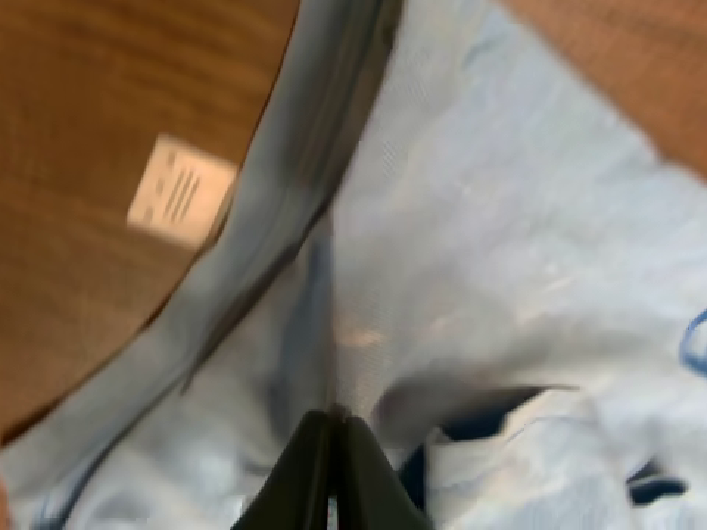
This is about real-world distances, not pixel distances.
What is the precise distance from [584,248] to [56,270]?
165 mm

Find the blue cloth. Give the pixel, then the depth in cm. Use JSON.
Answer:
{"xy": [483, 251], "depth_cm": 15.1}

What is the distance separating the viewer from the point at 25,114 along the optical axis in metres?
0.12

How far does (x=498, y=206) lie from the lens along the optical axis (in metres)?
0.15

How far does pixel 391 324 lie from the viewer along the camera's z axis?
153mm

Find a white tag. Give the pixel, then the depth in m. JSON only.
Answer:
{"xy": [181, 183], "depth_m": 0.135}

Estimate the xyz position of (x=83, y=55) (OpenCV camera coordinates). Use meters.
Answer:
(-0.070, -0.055, 0.121)

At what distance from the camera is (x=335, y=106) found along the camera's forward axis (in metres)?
0.13

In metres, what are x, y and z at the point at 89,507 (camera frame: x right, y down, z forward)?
(-0.089, 0.082, 0.157)

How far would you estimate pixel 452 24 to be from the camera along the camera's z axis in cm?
12.9

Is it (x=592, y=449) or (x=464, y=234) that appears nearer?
(x=464, y=234)

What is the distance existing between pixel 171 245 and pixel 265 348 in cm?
4.3

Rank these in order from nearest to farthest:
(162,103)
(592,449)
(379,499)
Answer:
(379,499)
(162,103)
(592,449)

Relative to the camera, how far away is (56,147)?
127 millimetres

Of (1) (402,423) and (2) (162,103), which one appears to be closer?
(2) (162,103)

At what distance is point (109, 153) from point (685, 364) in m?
0.21

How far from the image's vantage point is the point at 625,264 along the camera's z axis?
0.16 meters

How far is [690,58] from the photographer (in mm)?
148

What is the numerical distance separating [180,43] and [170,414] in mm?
114
